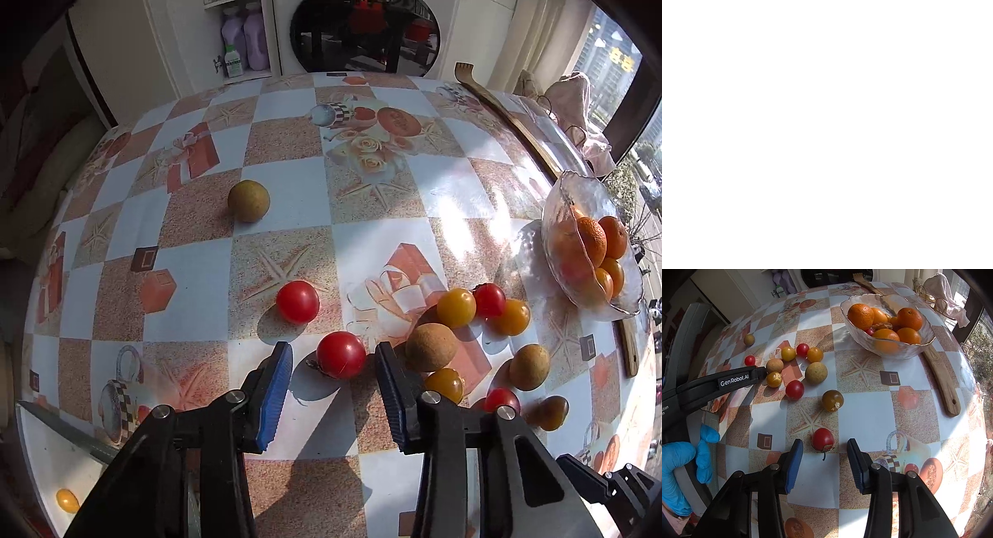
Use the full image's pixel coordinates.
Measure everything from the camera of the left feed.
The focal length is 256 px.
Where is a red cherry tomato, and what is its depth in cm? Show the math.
Pixel: (340, 355)
Opposite edges: (317, 345), (364, 365)
Apparent span = √((364 − 317)² + (365 − 345)²) = 51 px
Real span ≈ 2.3 cm
Distance from the camera = focal length × real span ÷ apparent span = 256 × 2.3 ÷ 51 = 11.5 cm
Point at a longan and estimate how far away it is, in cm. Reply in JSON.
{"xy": [431, 346], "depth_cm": 10.7}
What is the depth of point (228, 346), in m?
0.128
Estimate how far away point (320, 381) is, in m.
0.122
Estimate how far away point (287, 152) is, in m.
0.183
